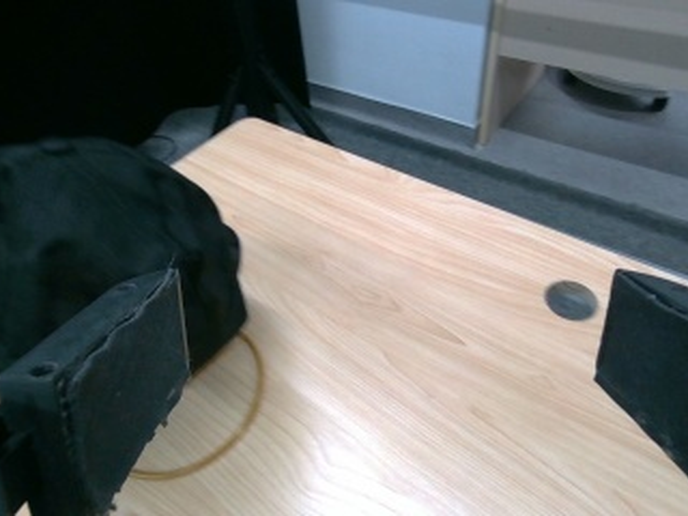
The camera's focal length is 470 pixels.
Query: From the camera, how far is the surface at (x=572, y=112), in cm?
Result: 170.0
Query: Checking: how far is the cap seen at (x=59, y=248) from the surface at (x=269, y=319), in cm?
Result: 26.7
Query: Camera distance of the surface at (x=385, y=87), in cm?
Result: 167.6
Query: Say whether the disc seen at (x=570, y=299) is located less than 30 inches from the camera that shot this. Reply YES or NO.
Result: YES.
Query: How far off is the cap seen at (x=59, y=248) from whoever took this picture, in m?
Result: 0.229
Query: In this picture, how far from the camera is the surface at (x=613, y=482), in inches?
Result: 13.5
